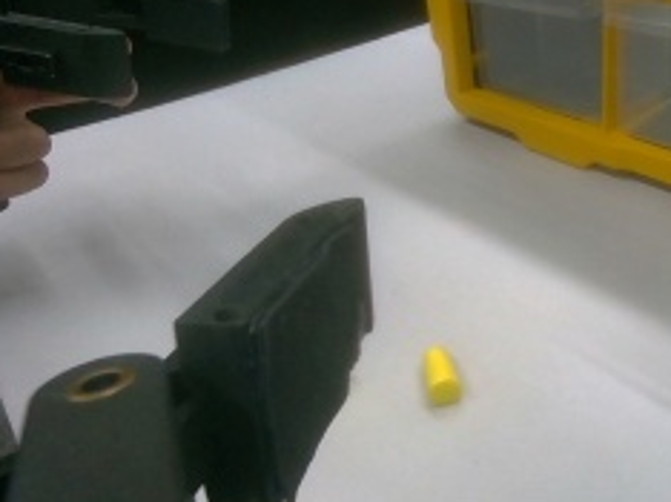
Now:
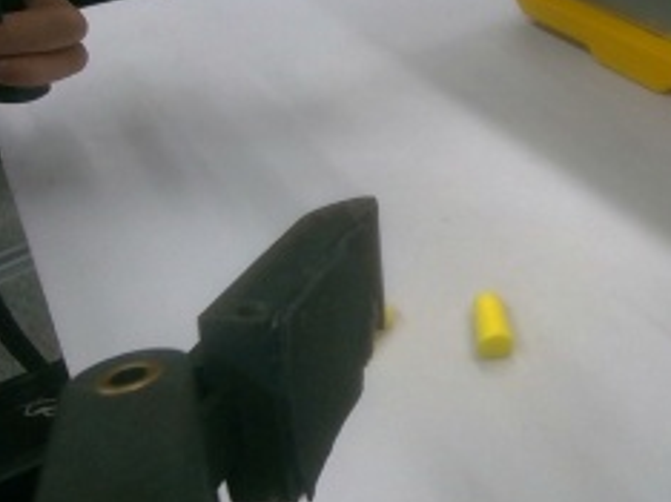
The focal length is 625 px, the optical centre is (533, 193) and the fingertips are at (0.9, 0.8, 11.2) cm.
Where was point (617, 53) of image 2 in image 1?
[543, 137]
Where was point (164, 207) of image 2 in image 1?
[123, 308]
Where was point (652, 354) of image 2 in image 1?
[593, 388]
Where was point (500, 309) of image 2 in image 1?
[447, 359]
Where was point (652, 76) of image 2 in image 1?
[574, 154]
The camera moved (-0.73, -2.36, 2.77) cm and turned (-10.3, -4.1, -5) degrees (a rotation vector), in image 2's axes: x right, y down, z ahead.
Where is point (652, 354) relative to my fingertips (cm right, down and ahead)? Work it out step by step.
Match in image 1: (593, 388)
Lens distortion: small
With the camera's turn undone = (593, 388) rotated by (10.3, 4.1, 5) degrees = (623, 277)
Disparity in y = 277 - 354 = -77 px
Pixels from centre = 277 - 193 = 84 px
Depth = (focal length × move down - pixels from centre × move ahead) / disparity = (625 × (-2.36) - 84 × 2.77) / (-77) = (-1475 - 232.68) / (-77) = -1707.68 / (-77) = 22.2 cm
Right of the camera = (x - centre x) × depth / focal length = (652 - 533) × 22.2 / 625 = 4.2 cm
Down from the camera = (y - centre y) × depth / focal length = (354 - 193) × 22.2 / 625 = 5.7 cm
From the fingertips = (right, down, depth) - fingertips = (4.2, 5.7, 22.2) - (0.9, 0.8, 11.2) = (3.3, 4.9, 11.0) cm
Between the fingers? no
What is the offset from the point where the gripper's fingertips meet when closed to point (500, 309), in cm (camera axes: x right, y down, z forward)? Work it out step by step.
Match in image 1: (447, 359)
Lens distortion: small
With the camera's turn undone = (447, 359) rotated by (10.3, 4.1, 5) degrees = (485, 236)
Disparity in y = 236 - 309 = -73 px
Pixels from centre = 236 - 193 = 43 px
Depth = (focal length × move down - pixels from centre × move ahead) / disparity = (625 × (-2.36) - 43 × 2.77) / (-73) = (-1475 - 119.11) / (-73) = -1594.11 / (-73) = 21.8 cm
Right of the camera = (x - centre x) × depth / focal length = (500 - 533) × 21.8 / 625 = -1.2 cm
Down from the camera = (y - centre y) × depth / focal length = (309 - 193) × 21.8 / 625 = 4.0 cm
From the fingertips = (right, down, depth) - fingertips = (-1.2, 4.0, 21.8) - (0.9, 0.8, 11.2) = (-2.1, 3.2, 10.6) cm
Between the fingers? no
